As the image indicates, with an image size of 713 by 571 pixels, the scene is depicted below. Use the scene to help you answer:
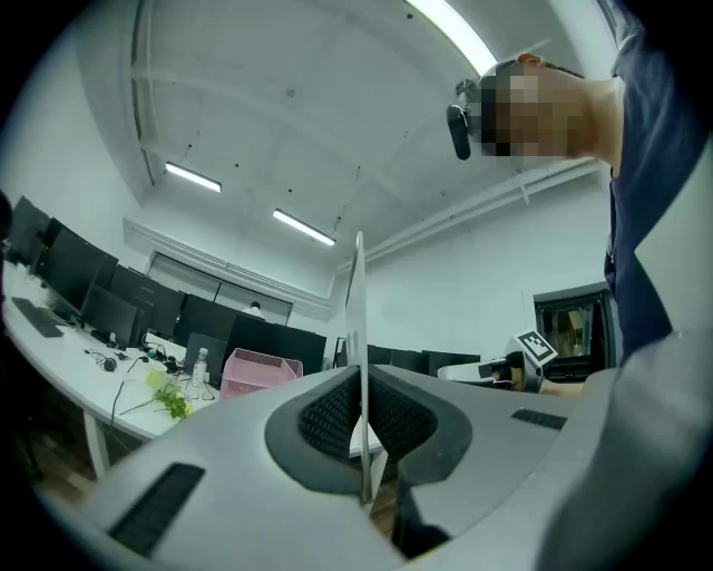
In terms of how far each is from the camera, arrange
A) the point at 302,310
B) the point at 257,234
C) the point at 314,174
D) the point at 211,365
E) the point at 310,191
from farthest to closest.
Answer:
the point at 302,310
the point at 257,234
the point at 310,191
the point at 314,174
the point at 211,365

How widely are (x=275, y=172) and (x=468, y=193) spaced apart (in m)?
2.924

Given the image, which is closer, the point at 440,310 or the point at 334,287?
the point at 440,310

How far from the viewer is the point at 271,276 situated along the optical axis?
129.00 inches

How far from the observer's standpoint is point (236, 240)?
117.64 inches

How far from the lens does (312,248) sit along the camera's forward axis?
12.670 ft

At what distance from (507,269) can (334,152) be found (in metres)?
2.527

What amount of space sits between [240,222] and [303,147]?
225.1 centimetres

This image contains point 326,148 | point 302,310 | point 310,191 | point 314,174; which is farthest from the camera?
point 302,310

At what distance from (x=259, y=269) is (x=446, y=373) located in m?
3.691

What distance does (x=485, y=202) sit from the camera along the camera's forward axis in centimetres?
152.0

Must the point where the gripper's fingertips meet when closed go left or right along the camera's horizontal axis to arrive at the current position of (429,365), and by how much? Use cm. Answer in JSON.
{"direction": "right", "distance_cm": 71.0}

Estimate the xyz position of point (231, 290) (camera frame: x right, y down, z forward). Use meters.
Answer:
(-2.689, 0.117, 3.090)

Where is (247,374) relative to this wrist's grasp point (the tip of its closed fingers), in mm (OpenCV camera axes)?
(-491, 340, 503)

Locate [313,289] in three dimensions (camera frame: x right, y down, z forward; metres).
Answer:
(-1.007, 0.101, 3.781)

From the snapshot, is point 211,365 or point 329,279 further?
point 329,279

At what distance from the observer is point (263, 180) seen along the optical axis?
235.5 cm

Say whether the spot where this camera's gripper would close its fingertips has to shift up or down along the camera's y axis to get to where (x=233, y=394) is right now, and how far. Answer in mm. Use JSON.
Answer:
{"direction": "down", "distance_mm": 271}

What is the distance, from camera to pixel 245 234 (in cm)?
311.9

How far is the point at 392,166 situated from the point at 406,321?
7.147 feet

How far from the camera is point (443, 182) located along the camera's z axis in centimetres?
193.1

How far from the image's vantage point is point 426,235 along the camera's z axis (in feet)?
7.567

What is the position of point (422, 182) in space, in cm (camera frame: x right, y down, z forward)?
(90.2, -142.3, 203.0)

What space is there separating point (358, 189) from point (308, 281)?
225.9 centimetres

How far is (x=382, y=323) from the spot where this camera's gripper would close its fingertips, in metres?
2.786

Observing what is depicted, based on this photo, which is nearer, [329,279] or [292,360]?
[292,360]

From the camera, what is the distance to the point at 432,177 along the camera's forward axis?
6.318 feet
